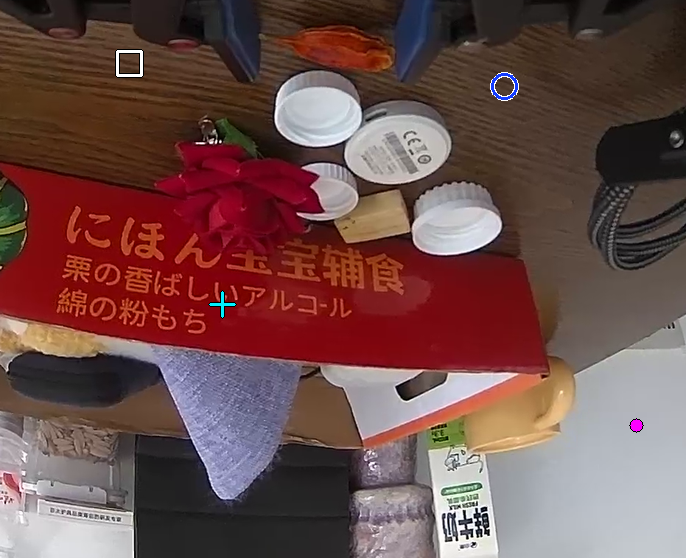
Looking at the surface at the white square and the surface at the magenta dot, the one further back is the surface at the magenta dot.
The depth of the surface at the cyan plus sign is 22 cm.
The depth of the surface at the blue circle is 19 cm.
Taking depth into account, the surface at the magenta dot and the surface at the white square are 117 cm apart.
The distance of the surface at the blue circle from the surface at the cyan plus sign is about 14 cm.
